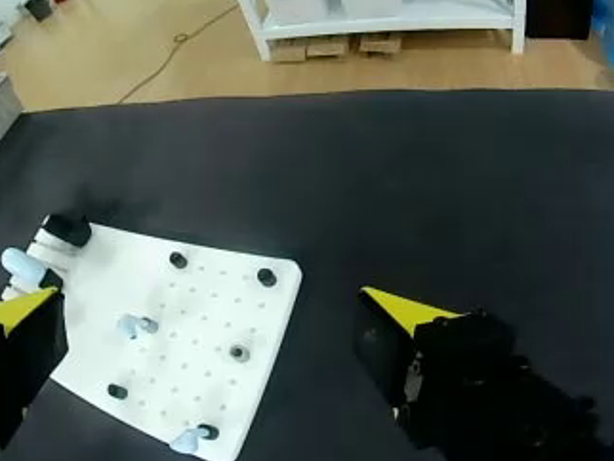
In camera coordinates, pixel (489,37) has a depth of 146.3cm.
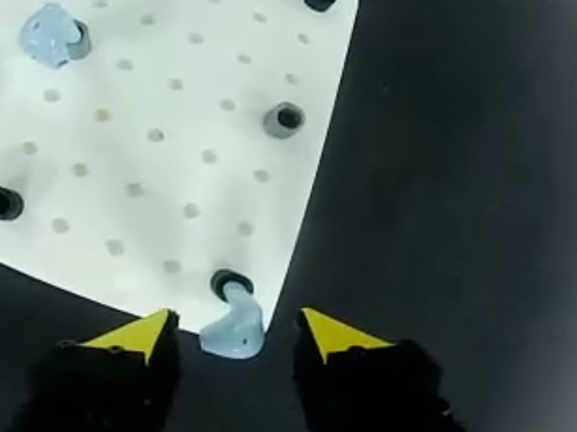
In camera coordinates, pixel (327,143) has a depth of 15.6cm.
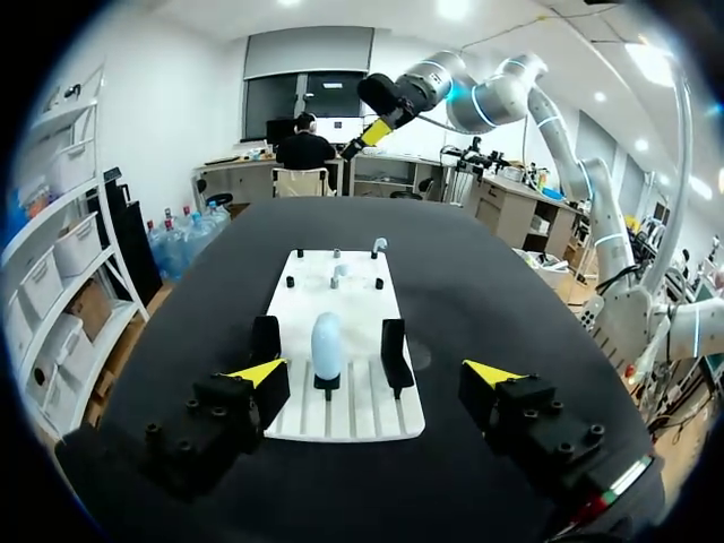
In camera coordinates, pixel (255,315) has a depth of 26.2cm.
